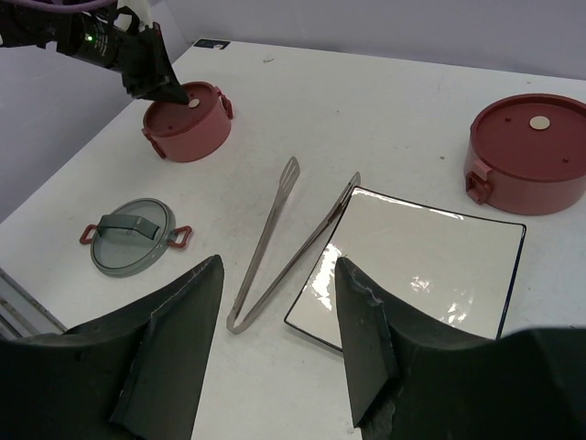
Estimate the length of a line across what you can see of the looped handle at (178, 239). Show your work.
Physical size ≈ 3.6 cm
Edges: (175, 247), (184, 226)
Size in pixels = √((184 − 175)² + (247 − 226)²) = 23 px
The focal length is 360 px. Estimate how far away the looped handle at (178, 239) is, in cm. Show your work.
Depth = focal length × physical size / size in pixels = 360 × 3.6 / 23 = 56.3 cm
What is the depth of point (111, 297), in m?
0.532
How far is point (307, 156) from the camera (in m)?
0.595
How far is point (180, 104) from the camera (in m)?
0.659
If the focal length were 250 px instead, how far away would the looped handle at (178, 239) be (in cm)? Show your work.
Depth = focal length × physical size / size in pixels = 250 × 3.6 / 23 = 39.1 cm
